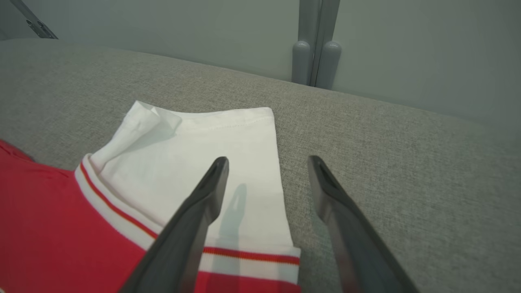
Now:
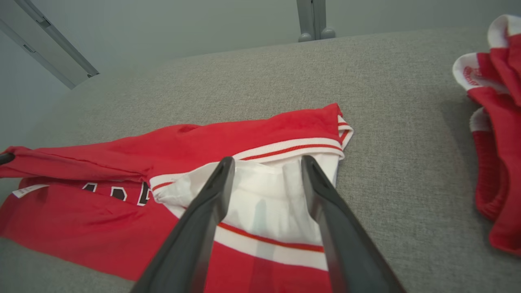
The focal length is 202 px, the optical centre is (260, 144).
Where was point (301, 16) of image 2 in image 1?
[304, 17]
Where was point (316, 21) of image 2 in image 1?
[322, 29]
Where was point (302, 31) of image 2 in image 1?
[300, 37]
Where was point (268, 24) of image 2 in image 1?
[256, 13]
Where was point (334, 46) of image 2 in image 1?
[330, 139]
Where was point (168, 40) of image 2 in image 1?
out of view
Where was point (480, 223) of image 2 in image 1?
out of view
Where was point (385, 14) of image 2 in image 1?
[414, 49]
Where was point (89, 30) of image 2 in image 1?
out of view
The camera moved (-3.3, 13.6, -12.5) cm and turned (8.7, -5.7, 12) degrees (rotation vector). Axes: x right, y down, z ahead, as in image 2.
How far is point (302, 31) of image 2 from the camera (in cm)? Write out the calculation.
In image 1: (300, 37)
Lens distortion: small
With the camera's turn undone = (300, 37) rotated by (-8.7, 5.7, -12) degrees = (299, 64)
Disparity in y = 64 − 31 = 33 px
Pixels from centre = 64 − 144 = -80 px
Depth = (focal length × move down − pixels from centre × move ahead) ÷ disparity = (202 × 13.6 − (-80) × (-12.5)) ÷ 33 = (2747.2 − 1000) ÷ 33 = 1747.2 ÷ 33 = 52.9 cm
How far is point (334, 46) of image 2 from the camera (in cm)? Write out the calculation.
In image 1: (330, 139)
Lens distortion: small
With the camera's turn undone = (330, 139) rotated by (-8.7, 5.7, -12) degrees = (354, 153)
Disparity in y = 153 − 46 = 107 px
Pixels from centre = 153 − 144 = 9 px
Depth = (focal length × move down − pixels from centre × move ahead) ÷ disparity = (202 × 13.6 − 9 × (-12.5)) ÷ 107 = (2747.2 − (-112.5)) ÷ 107 = 2859.7 ÷ 107 = 26.7 cm
